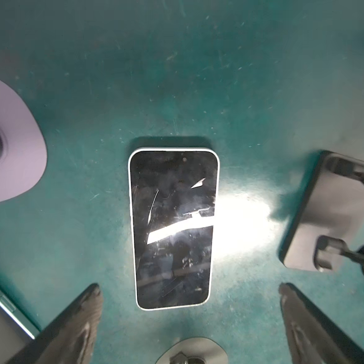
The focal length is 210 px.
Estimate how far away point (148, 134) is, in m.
0.164
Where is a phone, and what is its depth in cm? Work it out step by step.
Position in the image: (173, 229)
Opposite edges: (173, 148), (173, 307)
Apparent size = 307 - 148 = 159 px
Real size ≈ 14.9 cm
Depth = focal length · real size / apparent size = 210 · 14.9 / 159 = 19.7 cm
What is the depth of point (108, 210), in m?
0.176
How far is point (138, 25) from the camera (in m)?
0.143
